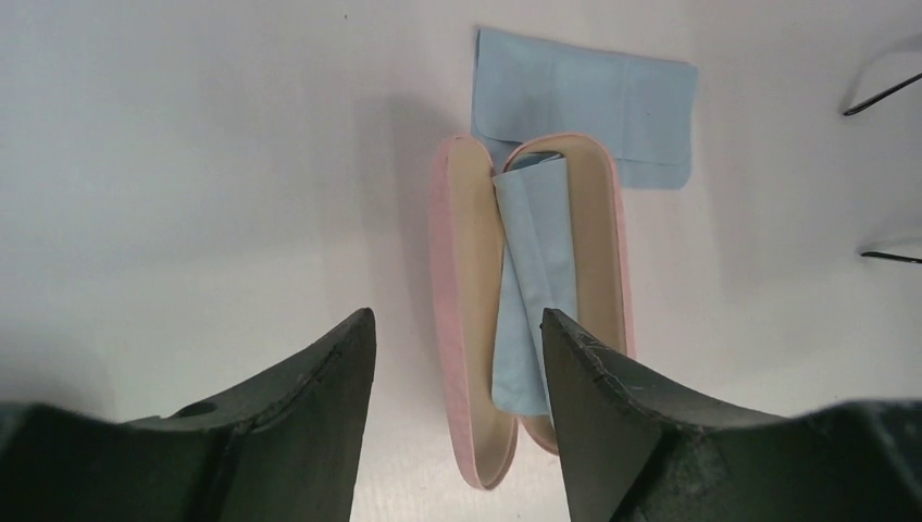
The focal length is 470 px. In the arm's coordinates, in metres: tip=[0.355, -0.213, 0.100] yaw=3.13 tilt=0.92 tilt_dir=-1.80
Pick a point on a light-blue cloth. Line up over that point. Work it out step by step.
Light-blue cloth: pixel (555, 87)
Spot straight below the gripper: (427, 307)
Error right in the picture ~ 0.081 m
Error up in the picture ~ 0.116 m
Picture right, in the arm's axes = (cos(yaw), sin(yaw)) = (cos(3.13), sin(3.13)) = (-1.000, 0.012)
Picture up, in the arm's axes = (-sin(yaw), cos(yaw)) = (-0.012, -1.000)
Move = error right * picture right + error up * picture up = 0.081 * (-1.000, 0.012) + 0.116 * (-0.012, -1.000) = (-0.082, -0.115) m
Target = tip + move = (0.355, -0.213) + (-0.082, -0.115) = (0.273, -0.328) m
Length of the move = sqrt((-0.082)**2 + (-0.115)**2) = 0.141 m
Lined up before moving (within 0.02 m)? 0.141 >= 0.02, so no
